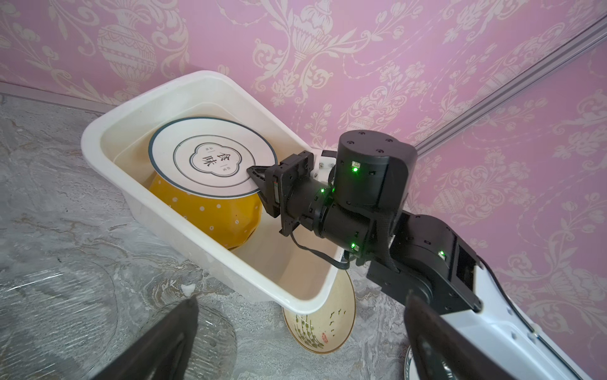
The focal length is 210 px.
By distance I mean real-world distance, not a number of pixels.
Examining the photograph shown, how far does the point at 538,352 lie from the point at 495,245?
0.599 meters

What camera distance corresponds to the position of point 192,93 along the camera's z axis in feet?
1.122

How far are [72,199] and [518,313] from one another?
1.877ft

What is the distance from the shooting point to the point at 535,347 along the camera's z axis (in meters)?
0.172

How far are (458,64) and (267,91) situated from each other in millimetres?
471

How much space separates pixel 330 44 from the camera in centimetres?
42.1

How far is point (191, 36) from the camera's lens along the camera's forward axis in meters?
0.363

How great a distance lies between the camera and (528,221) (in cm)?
57.5

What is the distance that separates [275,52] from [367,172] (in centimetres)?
34.2

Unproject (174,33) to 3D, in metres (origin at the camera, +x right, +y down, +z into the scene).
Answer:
(-0.210, -0.239, 0.355)

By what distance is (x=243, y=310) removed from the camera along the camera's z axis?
380 millimetres

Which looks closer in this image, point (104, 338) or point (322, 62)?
point (104, 338)

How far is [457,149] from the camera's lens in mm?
728

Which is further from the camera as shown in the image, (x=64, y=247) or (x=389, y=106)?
(x=389, y=106)

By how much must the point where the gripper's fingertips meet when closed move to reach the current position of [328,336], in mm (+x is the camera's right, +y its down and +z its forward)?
(54, 225, 327)

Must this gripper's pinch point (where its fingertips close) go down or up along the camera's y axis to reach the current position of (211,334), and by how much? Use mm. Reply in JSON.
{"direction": "down", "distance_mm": 171}

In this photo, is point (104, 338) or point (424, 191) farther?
point (424, 191)

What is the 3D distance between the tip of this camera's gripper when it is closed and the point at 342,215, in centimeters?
14.5

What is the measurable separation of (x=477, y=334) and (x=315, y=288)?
0.542ft

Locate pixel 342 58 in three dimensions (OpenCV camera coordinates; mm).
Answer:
(88, -252, 451)

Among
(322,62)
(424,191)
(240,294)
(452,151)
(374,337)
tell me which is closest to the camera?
(240,294)

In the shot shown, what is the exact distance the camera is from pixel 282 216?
280 millimetres

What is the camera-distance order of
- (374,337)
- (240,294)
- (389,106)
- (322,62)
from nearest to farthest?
(240,294)
(322,62)
(374,337)
(389,106)

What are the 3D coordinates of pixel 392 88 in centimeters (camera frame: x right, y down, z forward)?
(23.4, -23.5, 54.8)

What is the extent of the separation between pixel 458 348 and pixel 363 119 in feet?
2.049

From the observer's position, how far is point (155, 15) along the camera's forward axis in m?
0.331

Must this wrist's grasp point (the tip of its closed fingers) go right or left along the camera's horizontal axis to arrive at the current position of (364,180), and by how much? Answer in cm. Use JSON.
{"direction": "right", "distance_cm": 5.6}
